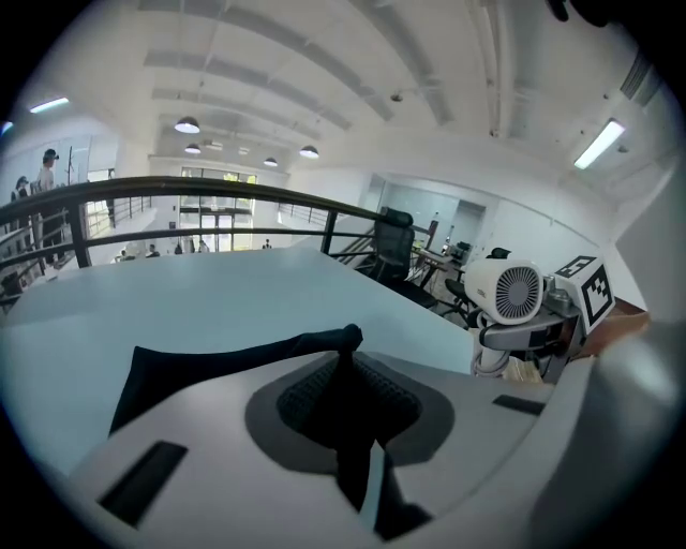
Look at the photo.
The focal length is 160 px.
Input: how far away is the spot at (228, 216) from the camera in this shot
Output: Around 6570 millimetres.
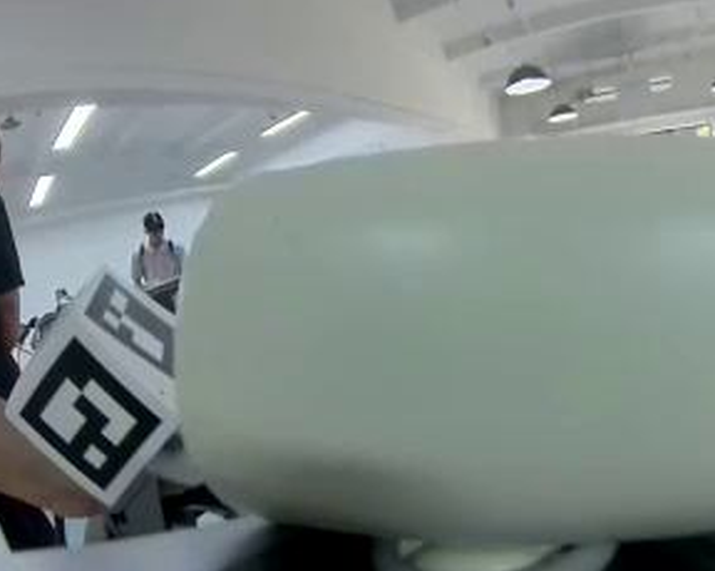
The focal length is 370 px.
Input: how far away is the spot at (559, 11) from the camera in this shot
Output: Around 4242 millimetres.
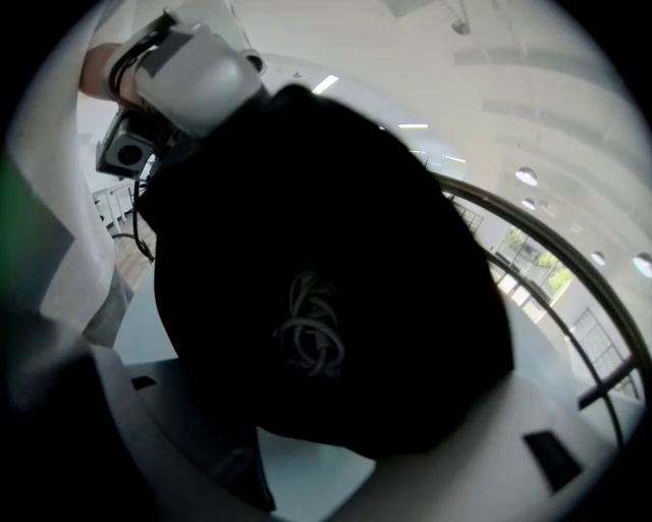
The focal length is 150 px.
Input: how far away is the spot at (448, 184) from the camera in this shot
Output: Around 608 millimetres.
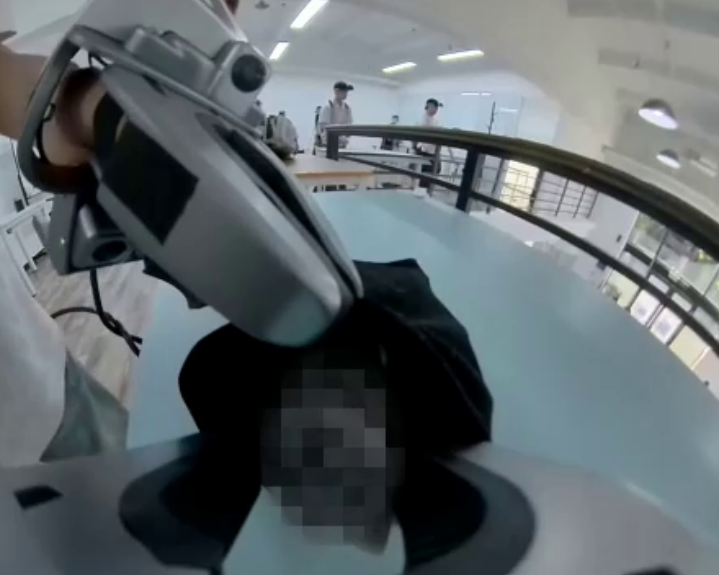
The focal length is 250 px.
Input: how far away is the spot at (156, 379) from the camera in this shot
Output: Around 192 millimetres.
